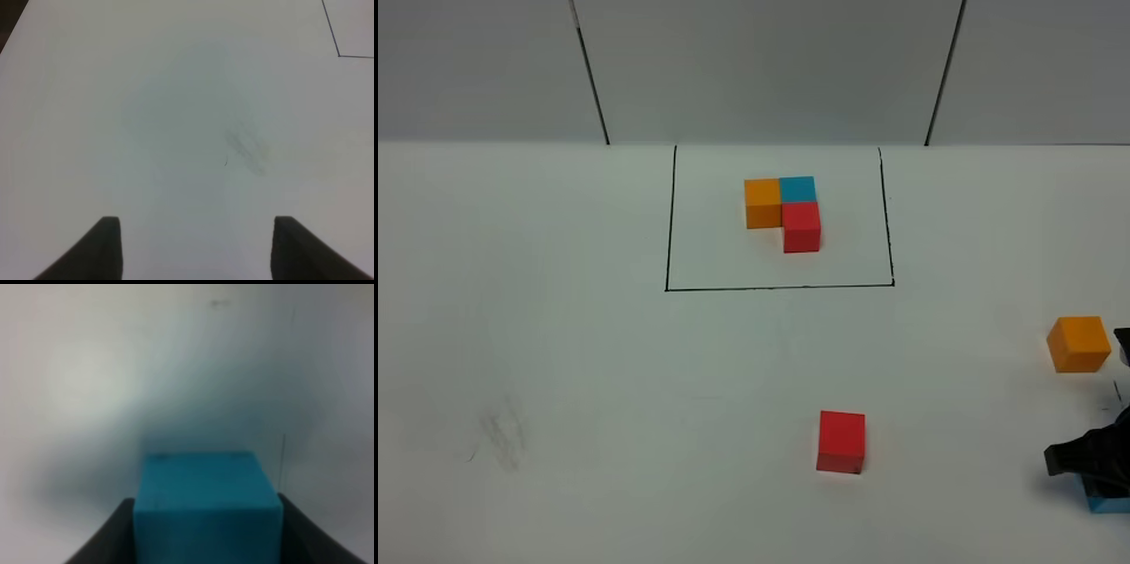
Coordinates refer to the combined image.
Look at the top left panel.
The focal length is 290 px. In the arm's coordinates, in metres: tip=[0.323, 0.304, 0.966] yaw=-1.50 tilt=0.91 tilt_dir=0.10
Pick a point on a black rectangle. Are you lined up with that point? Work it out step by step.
Black rectangle: pixel (339, 55)
Where the gripper would land, going straight down: (195, 277)
Offset right in the image ≈ 0.228 m
Offset up in the image ≈ 0.308 m
Image right, in the arm's axes = (cos(yaw), sin(yaw)) = (cos(-1.50), sin(-1.50)) = (0.071, -0.997)
Image up, in the arm's axes = (-sin(yaw), cos(yaw)) = (0.997, 0.071)
Move = offset right × image right + offset up × image up = 0.228 × (0.071, -0.997) + 0.308 × (0.997, 0.071) = (0.323, -0.205) m
Target = tip + move = (0.323, 0.304) + (0.323, -0.205) = (0.646, 0.099) m
Length of the move = √(0.323² + (-0.205)²) = 0.383 m
Lined up (within 0.02 m)? 0.383 ≥ 0.02, so no
